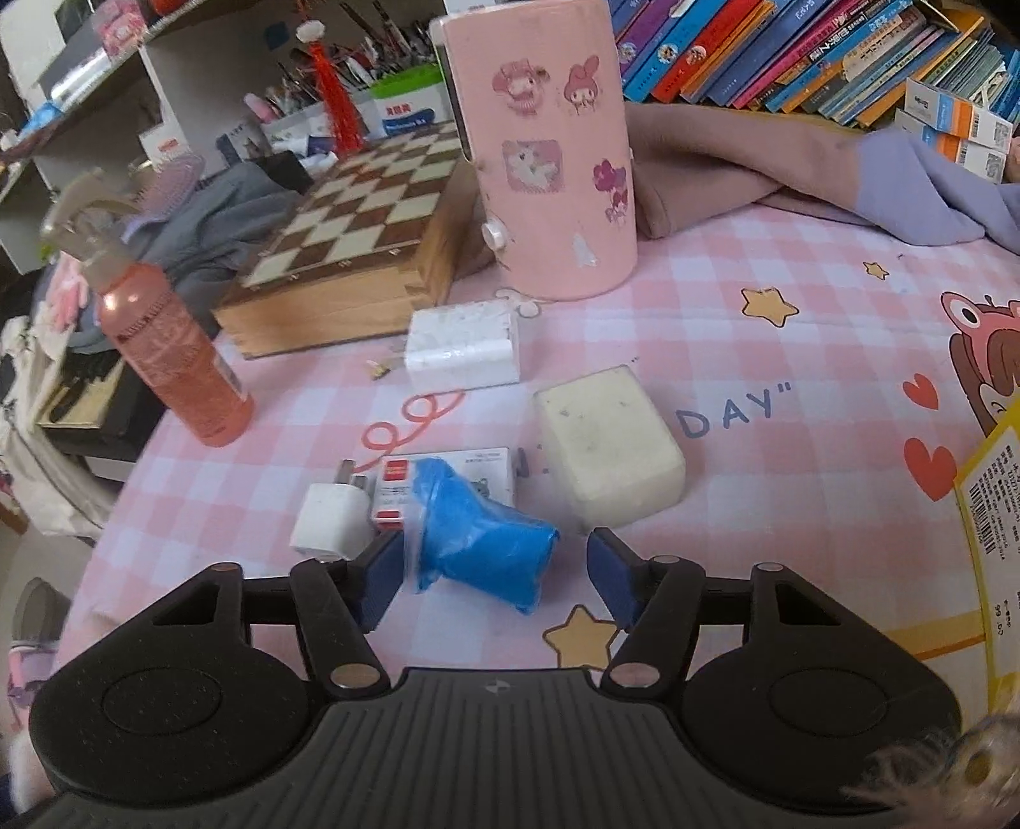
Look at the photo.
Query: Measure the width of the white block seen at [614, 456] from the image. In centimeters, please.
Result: 4.5 centimeters
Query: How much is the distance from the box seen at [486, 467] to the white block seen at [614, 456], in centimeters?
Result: 5.0 centimeters
